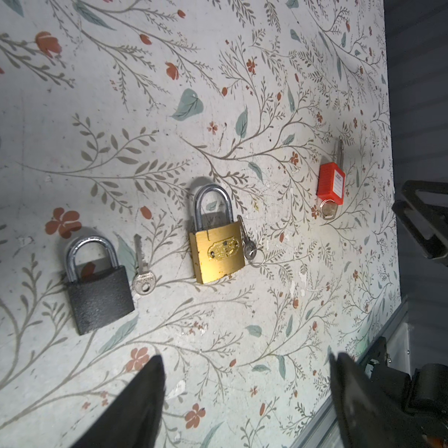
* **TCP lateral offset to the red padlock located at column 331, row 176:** Right 11.6 centimeters.
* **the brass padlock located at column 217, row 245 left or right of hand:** Left.
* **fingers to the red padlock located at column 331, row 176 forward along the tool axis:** 26.5 centimeters.
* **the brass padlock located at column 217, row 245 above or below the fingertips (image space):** Above.
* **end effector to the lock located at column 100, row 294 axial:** 5.4 centimeters.
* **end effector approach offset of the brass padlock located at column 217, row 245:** 11.3 centimeters.
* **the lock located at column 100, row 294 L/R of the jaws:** Left.
